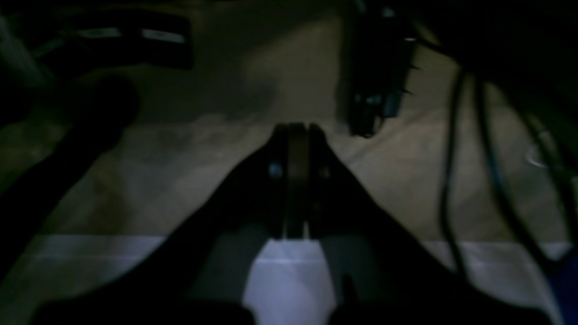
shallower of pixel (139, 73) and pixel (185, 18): pixel (185, 18)
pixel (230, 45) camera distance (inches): 22
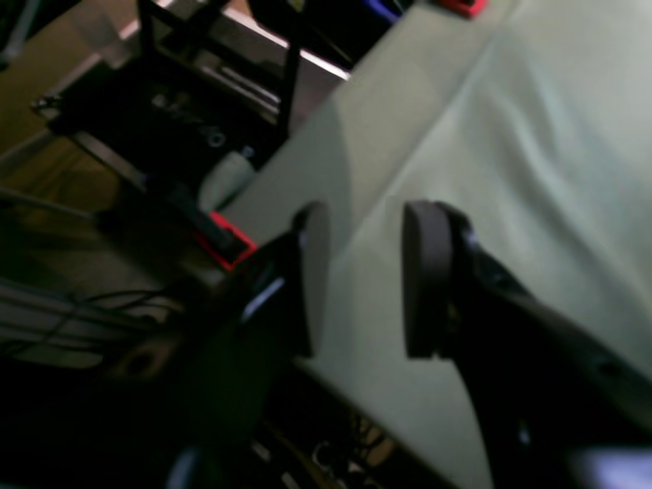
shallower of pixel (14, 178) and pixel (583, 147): pixel (583, 147)
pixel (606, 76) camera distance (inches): 12
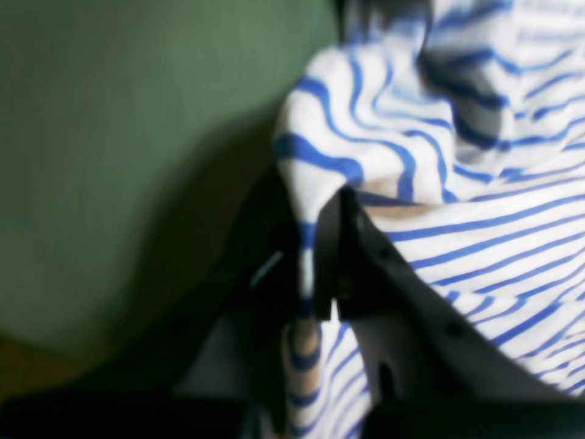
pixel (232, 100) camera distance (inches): 5
